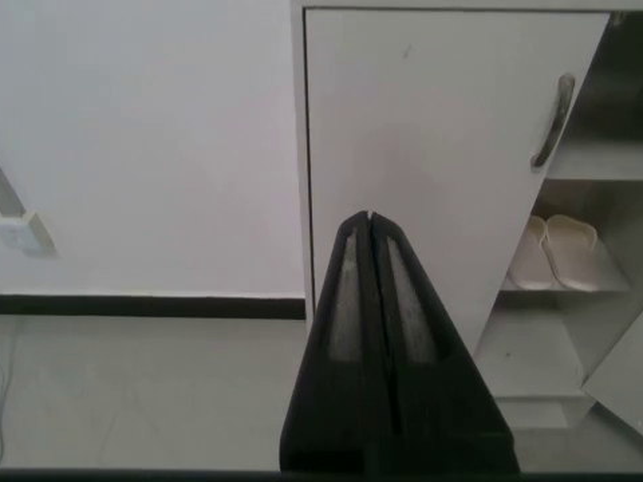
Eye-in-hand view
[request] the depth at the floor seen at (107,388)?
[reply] About 40.5 in
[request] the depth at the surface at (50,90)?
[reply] About 29.8 in
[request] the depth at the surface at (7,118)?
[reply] About 31.3 in
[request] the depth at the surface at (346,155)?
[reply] About 18.5 in
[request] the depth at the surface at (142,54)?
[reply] About 28.1 in
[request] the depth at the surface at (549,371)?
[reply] About 34.9 in
